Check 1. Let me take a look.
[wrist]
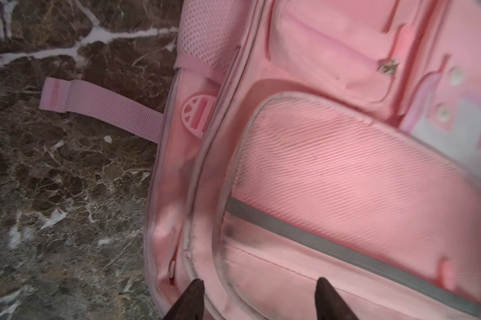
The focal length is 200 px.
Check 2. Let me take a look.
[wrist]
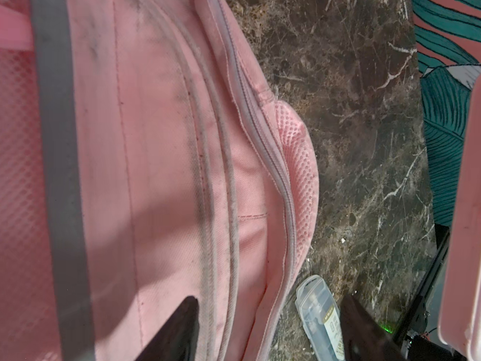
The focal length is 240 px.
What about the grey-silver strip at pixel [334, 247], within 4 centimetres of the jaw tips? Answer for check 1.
No.
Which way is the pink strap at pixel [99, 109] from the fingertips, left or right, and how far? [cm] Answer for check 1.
13.3 to the left
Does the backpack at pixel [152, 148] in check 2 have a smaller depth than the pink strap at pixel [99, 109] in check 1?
Yes.
